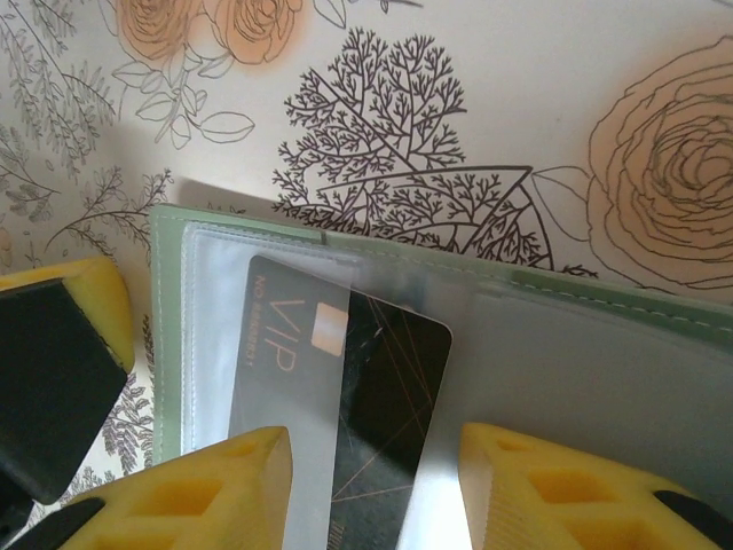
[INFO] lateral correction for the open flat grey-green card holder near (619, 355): right
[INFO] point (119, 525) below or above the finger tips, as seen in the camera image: below
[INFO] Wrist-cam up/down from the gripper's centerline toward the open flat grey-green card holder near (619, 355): up
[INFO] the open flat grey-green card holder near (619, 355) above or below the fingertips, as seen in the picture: above
